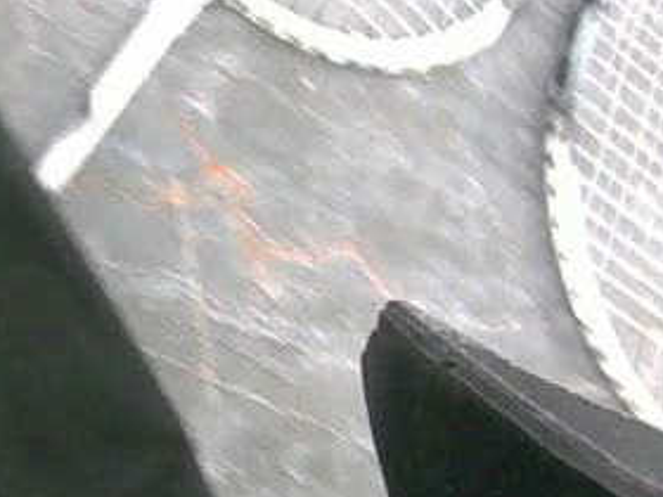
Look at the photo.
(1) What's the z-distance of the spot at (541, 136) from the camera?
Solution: 37.2 centimeters
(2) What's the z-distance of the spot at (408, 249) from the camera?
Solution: 32.8 centimeters
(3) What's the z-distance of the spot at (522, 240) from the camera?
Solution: 35.9 centimeters
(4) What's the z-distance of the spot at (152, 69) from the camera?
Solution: 28.0 centimeters
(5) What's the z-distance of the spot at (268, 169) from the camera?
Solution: 30.0 centimeters
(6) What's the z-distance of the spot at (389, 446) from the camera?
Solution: 14.5 centimeters
